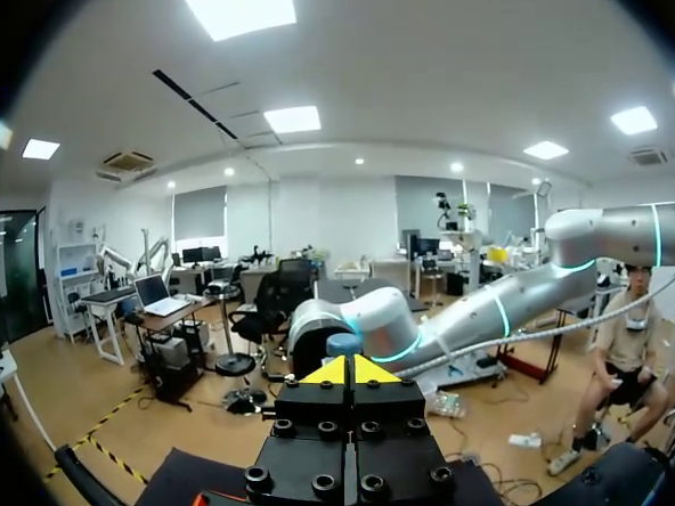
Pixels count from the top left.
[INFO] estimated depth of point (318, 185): 479 centimetres.
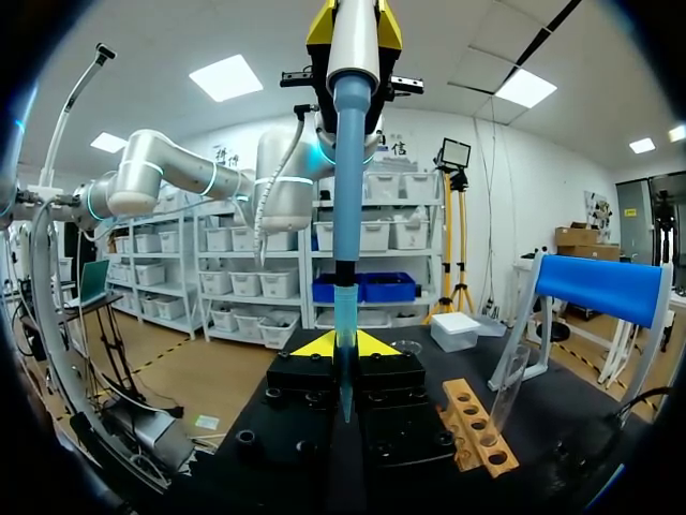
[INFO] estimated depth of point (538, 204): 222 centimetres.
